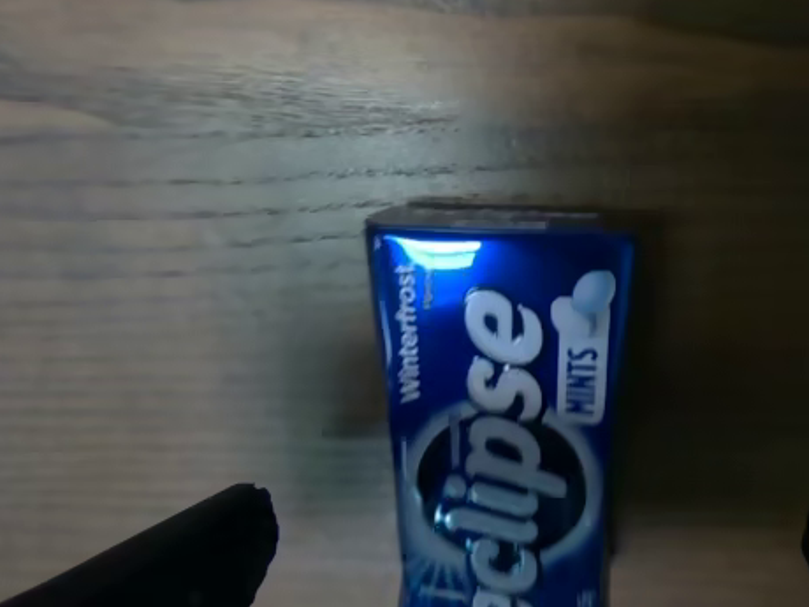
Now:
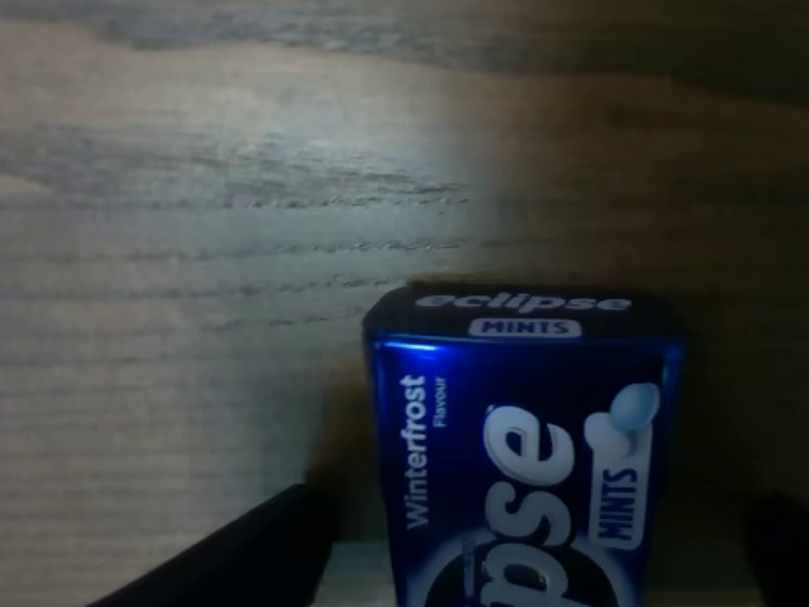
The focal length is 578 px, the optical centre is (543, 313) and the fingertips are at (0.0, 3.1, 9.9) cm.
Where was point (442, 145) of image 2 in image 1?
[435, 80]
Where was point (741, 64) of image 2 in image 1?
[693, 4]
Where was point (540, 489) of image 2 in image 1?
[515, 366]
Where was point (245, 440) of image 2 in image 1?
[268, 347]
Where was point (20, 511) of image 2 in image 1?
[78, 410]
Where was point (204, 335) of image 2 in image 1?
[235, 251]
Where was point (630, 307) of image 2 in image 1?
[597, 216]
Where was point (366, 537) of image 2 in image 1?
[372, 436]
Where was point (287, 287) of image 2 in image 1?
[305, 208]
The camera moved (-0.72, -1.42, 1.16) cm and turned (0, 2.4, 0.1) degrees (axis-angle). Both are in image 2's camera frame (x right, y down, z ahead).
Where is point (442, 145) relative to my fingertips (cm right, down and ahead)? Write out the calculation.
Match in image 1: (435, 80)
Lens distortion: small
With the camera's turn undone = (435, 80) rotated by (0, -2.4, -0.1) degrees = (409, 78)
Parallax in y = 78 - 145 = -67 px
Pixels from centre = 78 - 313 = -235 px
Depth = (focal length × move down - pixels from centre × move ahead) / parallax = (578 × (-1.42) - (-235) × 1.16) / (-67) = (-820.76 - (-272.6)) / (-67) = -548.16 / (-67) = 8.2 cm
Right of the camera = (x - centre x) × depth / focal length = (442 - 543) × 8.2 / 578 = -1.4 cm
Down from the camera = (y - centre y) × depth / focal length = (145 - 313) × 8.2 / 578 = -2.4 cm
From the fingertips = (right, down, depth) - fingertips = (-1.4, -2.4, 8.2) - (0.0, 3.1, 9.9) = (-1.4, -5.5, -1.7) cm
Is that point where the fingertips would close? no
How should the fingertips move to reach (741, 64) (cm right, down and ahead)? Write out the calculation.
Match in image 1: (693, 4)
Lens distortion: small
With the camera's turn undone = (693, 4) rotated by (0, -2.4, -0.1) degrees = (667, 7)
Parallax in x = 667 - 741 = -74 px
Pixels from centre = 667 - 543 = 124 px
Depth = (focal length × move right - pixels from centre × move ahead) / parallax = (578 × (-0.72) - 124 × 1.16) / (-74) = (-416.16 - 143.84) / (-74) = -560 / (-74) = 7.6 cm
Right of the camera = (x - centre x) × depth / focal length = (741 - 543) × 7.6 / 578 = 2.6 cm
Down from the camera = (y - centre y) × depth / focal length = (64 - 313) × 7.6 / 578 = -3.3 cm
From the fingertips = (right, down, depth) - fingertips = (2.6, -3.3, 7.6) - (0.0, 3.1, 9.9) = (2.6, -6.4, -2.3) cm
Is that point where the fingertips would close? no
